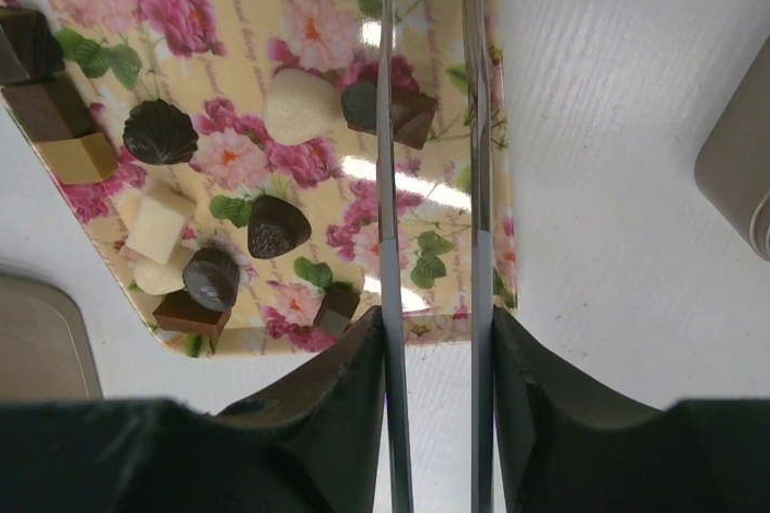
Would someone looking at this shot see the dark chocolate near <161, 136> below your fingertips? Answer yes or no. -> No.
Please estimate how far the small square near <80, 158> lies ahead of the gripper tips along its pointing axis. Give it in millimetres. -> Approximately 85 millimetres.
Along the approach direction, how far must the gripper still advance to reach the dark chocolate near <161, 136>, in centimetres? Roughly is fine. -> 9 centimetres forward.
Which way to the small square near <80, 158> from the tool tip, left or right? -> Left, no doubt.
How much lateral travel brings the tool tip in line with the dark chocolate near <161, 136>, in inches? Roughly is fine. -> 5 inches to the left, approximately.
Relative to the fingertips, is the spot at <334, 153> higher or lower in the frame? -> In the frame, the spot at <334, 153> appears higher than the fingertips.
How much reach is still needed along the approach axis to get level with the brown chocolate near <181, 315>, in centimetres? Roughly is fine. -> The brown chocolate near <181, 315> is 6 centimetres ahead.
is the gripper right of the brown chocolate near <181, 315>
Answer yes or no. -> Yes
